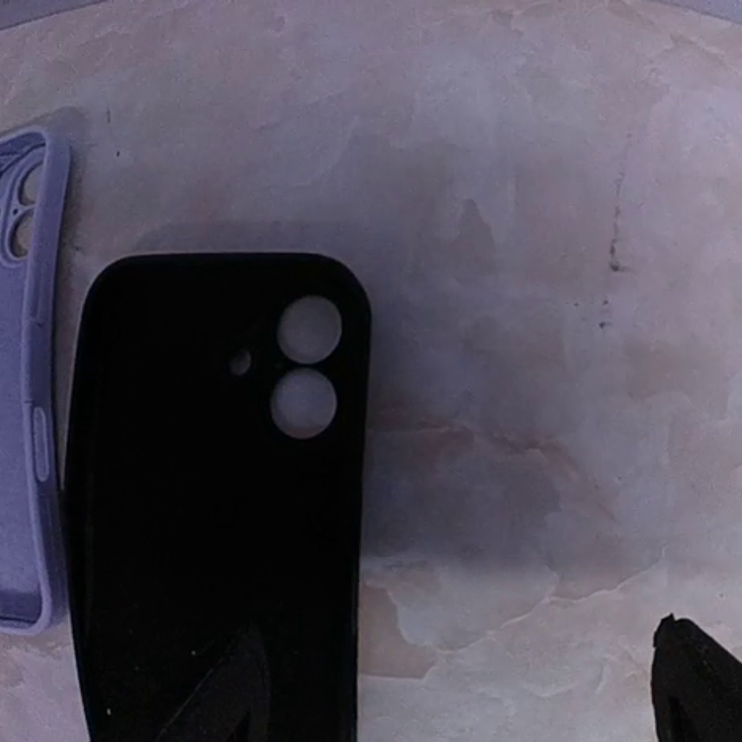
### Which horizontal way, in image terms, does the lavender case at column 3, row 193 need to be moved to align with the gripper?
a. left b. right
b

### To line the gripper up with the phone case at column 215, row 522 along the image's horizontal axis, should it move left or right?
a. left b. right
a

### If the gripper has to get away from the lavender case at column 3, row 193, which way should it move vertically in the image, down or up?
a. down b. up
a

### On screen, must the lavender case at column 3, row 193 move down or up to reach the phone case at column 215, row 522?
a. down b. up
a

